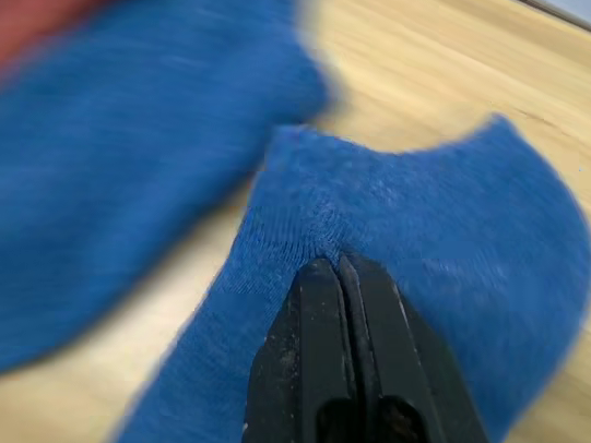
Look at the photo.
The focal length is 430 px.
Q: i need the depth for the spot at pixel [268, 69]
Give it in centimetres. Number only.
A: 13
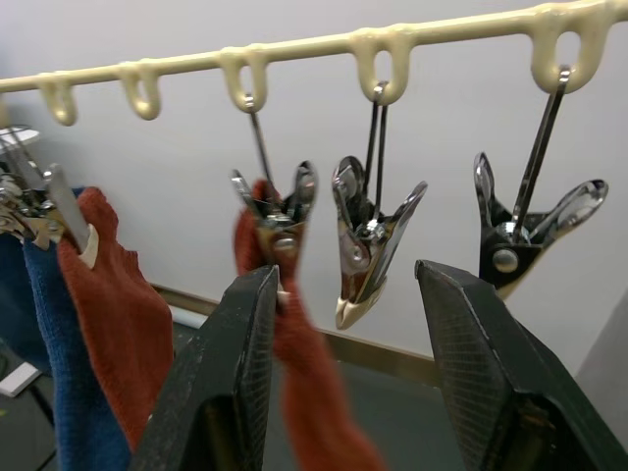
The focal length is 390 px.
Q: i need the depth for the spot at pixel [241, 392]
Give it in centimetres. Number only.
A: 6
